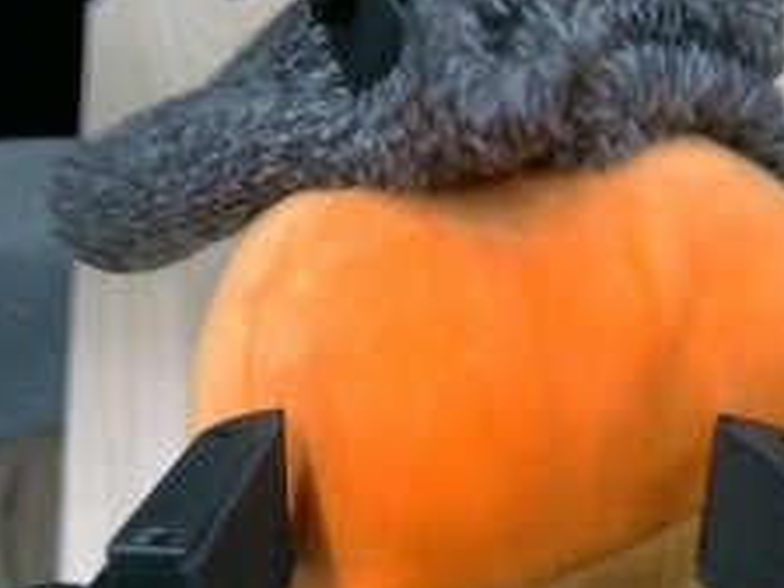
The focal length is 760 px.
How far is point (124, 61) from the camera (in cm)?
38.2
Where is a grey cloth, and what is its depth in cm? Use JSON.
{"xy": [551, 78], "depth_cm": 11.5}
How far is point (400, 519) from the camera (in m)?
0.098
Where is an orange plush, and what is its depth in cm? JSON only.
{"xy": [502, 337], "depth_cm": 11.6}
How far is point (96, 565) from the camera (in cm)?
21.0
